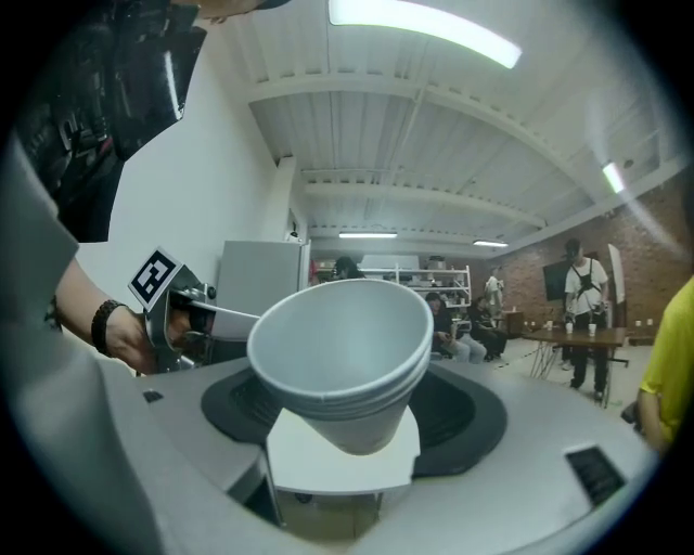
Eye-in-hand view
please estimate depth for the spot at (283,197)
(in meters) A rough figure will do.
1.7
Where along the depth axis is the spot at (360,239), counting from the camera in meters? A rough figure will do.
4.2
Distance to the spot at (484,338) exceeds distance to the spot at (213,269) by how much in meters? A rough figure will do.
1.4
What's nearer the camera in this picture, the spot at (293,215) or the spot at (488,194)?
spot at (293,215)
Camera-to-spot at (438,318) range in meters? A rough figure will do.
2.1
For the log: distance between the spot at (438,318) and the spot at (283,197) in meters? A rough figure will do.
2.6
